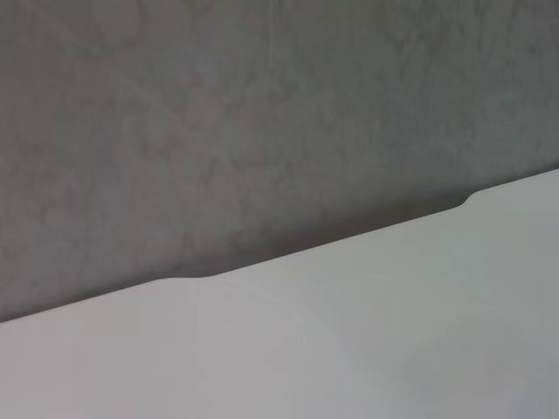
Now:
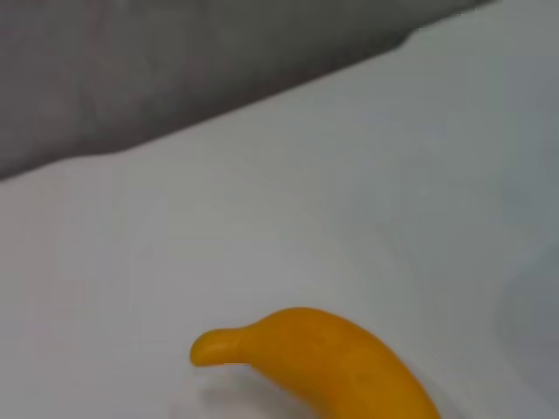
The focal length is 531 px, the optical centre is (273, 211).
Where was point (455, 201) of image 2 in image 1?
[496, 368]
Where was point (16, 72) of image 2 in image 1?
[141, 217]
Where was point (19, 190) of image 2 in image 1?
[128, 312]
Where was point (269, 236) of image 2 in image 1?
[329, 378]
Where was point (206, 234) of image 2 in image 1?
[276, 370]
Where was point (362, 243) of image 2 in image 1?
[409, 397]
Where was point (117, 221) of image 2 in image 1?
[204, 348]
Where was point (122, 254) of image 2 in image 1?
[206, 379]
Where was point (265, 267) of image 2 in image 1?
[323, 407]
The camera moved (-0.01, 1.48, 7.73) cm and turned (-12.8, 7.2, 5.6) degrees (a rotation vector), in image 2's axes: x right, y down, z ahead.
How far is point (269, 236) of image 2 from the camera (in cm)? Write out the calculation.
Same point in image 1: (329, 378)
Lens distortion: small
With the camera's turn undone = (329, 378) rotated by (12.8, -7.2, -5.6) degrees = (271, 251)
Disparity in y = 251 - 236 = 15 px
Pixels from centre = 251 - 211 = 40 px
Depth = (focal length * move down - pixels from centre * move ahead) / disparity = (531 * 1.48 - 40 * 7.73) / 15 = (785.88 - 309.2) / 15 = 476.68 / 15 = 31.8 cm
